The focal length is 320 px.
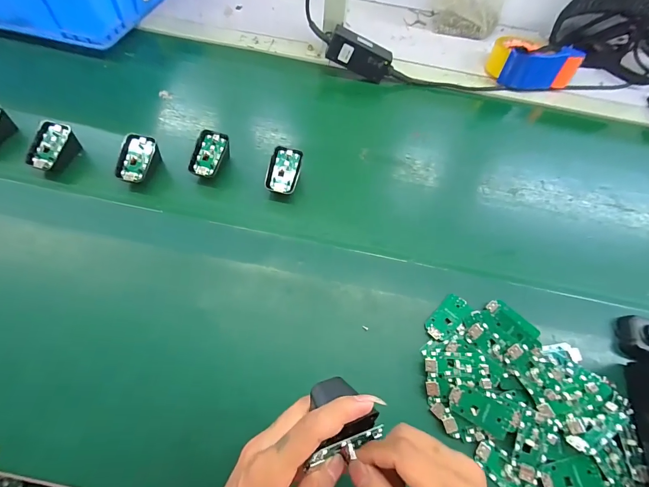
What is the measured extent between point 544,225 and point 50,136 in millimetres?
717

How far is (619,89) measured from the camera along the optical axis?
680 millimetres

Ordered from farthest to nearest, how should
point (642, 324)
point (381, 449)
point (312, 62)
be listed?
1. point (312, 62)
2. point (642, 324)
3. point (381, 449)

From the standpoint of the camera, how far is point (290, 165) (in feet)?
1.507

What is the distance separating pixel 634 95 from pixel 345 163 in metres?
0.617

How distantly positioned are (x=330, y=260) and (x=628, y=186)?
0.538 metres

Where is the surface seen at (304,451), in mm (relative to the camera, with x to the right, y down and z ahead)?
(-12, 128, 197)

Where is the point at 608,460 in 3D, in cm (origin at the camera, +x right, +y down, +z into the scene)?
(29.0, 22.2, 32.7)

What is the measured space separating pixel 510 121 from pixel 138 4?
799 mm

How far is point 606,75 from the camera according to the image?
2.283 ft

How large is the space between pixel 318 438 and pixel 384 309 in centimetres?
20.9

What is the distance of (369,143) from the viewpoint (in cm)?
72.1

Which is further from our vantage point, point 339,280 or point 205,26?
point 205,26

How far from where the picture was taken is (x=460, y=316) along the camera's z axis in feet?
1.258

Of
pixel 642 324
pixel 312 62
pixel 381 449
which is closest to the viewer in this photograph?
pixel 381 449

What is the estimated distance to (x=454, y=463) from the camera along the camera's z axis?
209 millimetres

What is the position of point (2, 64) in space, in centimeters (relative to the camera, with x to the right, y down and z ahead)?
(-62.6, -34.8, 62.1)

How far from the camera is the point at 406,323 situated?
15.09 inches

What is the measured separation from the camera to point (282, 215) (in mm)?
460

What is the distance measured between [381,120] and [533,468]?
2.065ft

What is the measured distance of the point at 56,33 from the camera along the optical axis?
1.865 feet
